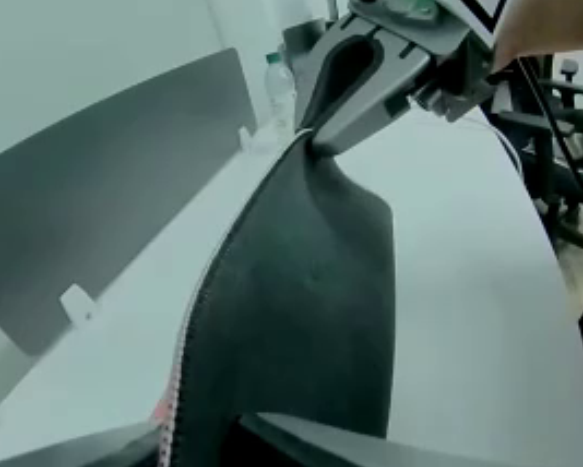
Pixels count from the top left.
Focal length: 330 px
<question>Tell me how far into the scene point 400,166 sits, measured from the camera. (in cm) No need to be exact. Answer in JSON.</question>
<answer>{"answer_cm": 62}</answer>
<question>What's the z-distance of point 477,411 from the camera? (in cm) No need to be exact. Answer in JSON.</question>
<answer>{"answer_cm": 25}</answer>
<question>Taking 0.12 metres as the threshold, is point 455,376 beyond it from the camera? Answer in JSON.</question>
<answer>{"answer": true}</answer>
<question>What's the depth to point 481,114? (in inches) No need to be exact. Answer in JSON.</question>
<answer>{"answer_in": 31}</answer>
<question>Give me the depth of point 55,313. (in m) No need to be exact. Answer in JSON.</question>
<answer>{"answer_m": 0.35}</answer>
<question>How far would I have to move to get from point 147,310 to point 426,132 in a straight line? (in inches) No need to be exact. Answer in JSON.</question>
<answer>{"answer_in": 27}</answer>
